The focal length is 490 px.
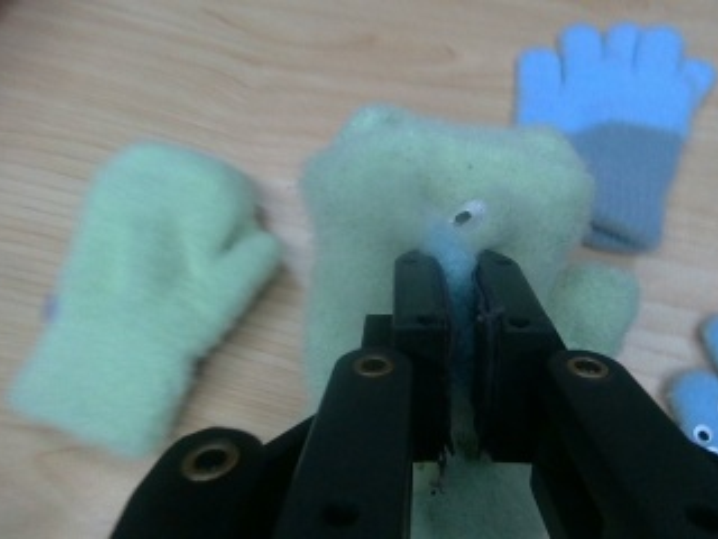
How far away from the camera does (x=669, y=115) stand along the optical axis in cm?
19.7

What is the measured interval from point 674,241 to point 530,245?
0.332 ft

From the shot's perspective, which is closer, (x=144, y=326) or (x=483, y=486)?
(x=483, y=486)

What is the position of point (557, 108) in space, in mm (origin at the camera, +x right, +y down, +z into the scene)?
(88, -71, 209)

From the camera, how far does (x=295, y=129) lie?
231 millimetres

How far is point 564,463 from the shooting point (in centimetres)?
6.2

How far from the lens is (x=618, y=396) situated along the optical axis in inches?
2.40

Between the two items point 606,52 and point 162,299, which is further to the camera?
point 606,52

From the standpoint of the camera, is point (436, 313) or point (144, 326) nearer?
point (436, 313)

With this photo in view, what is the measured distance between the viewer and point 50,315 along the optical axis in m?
0.185

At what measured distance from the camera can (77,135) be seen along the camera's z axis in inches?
9.53

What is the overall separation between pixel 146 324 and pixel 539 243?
133mm

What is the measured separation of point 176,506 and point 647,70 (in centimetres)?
24.8

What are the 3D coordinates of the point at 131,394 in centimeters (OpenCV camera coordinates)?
(-7.4, 4.1, 16.7)

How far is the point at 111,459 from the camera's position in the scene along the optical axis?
17.7 centimetres

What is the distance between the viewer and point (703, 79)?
0.208m

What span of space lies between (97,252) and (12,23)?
0.180 metres

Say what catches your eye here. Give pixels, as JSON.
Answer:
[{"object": "fluffy green mitten", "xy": [434, 192]}]
